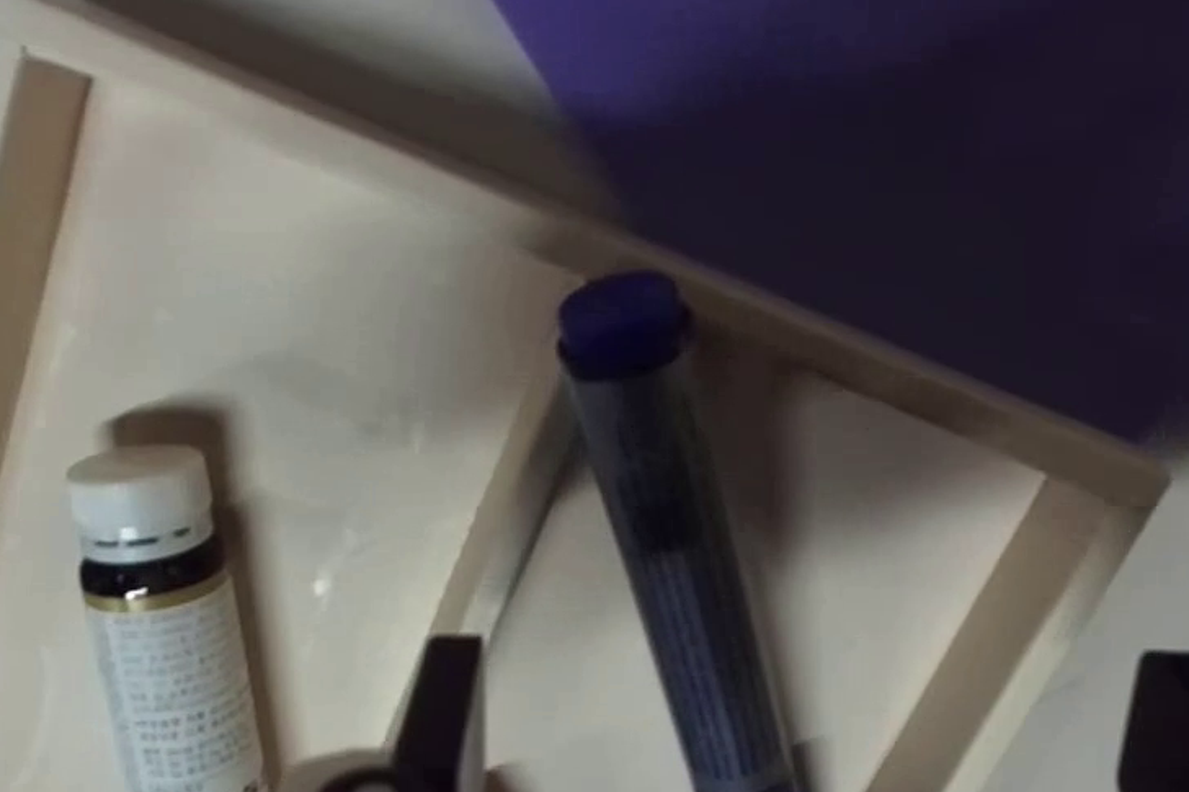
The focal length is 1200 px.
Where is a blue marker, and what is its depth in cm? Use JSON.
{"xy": [690, 595], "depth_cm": 17.8}
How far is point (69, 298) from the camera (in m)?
0.196
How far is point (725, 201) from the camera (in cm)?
19.3
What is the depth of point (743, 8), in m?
0.183
